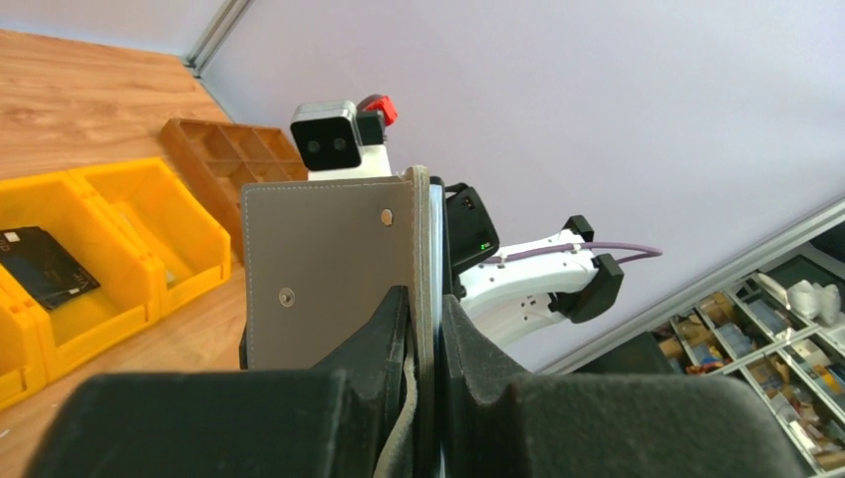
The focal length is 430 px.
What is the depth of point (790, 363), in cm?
419.5
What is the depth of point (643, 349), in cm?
264.4
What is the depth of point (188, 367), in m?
0.51
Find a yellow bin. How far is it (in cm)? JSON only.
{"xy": [165, 223], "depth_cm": 57.4}
